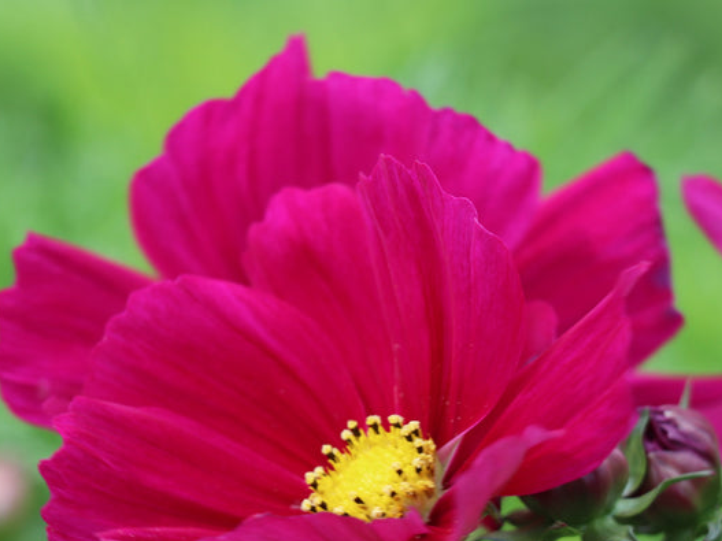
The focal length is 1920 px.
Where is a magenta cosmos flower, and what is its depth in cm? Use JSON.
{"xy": [313, 154], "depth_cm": 23.9}
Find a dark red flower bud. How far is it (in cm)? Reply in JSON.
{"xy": [676, 459], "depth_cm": 20.0}
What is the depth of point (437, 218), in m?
0.198
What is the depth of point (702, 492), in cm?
20.2
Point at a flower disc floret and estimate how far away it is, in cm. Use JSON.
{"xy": [376, 471], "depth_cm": 22.1}
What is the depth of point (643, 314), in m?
0.224
